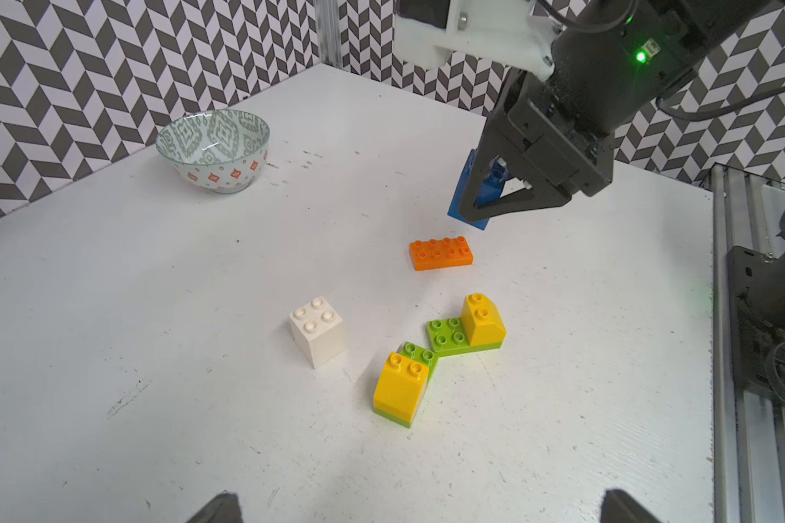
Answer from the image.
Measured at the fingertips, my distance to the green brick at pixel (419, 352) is 8.1 inches.
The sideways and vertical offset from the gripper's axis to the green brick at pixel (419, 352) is 0.7 inches right and 3.7 inches down.
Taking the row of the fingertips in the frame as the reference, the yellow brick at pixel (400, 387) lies above it.
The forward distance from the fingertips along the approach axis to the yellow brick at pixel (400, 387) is 5.6 inches.
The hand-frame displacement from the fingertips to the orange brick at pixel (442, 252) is 1.9 inches right, 2.2 inches down and 11.6 inches forward.
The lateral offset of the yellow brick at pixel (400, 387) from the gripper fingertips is 0.1 inches right.
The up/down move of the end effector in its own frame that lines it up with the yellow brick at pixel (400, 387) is 3.7 inches down.
